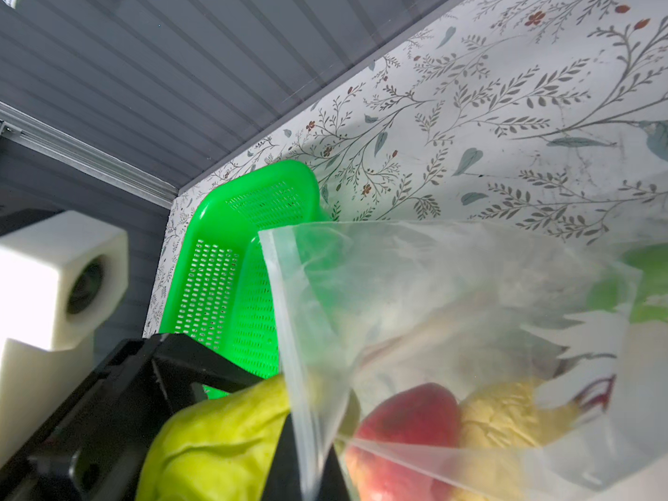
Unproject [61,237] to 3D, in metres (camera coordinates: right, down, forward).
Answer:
(-0.078, -0.004, 0.084)

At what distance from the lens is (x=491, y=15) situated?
0.359m

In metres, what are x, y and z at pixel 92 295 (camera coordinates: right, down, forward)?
(-0.077, 0.013, 0.095)

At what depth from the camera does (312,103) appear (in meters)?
0.529

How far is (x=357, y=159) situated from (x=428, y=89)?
0.110 meters

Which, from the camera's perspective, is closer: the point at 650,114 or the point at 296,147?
the point at 650,114

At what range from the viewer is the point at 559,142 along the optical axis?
0.920 feet

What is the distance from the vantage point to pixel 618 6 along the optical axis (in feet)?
0.932

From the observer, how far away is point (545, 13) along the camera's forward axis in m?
0.322

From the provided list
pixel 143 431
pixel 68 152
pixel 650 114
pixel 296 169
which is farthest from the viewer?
pixel 68 152

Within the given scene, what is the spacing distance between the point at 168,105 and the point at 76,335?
24.67 inches

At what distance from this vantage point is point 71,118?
0.616m

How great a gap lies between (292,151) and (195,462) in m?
0.478

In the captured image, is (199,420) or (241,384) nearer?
(199,420)

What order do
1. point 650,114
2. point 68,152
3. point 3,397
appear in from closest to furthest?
1. point 3,397
2. point 650,114
3. point 68,152

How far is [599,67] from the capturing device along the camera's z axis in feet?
0.916

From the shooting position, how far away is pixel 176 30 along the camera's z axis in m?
0.459

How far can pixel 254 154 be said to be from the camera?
60.0 cm

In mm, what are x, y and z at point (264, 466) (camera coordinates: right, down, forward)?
(-22, 62, 95)

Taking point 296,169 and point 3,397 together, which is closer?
point 3,397

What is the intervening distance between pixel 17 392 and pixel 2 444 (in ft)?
0.053

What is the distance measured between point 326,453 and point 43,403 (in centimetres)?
10.2

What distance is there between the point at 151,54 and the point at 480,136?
1.677ft
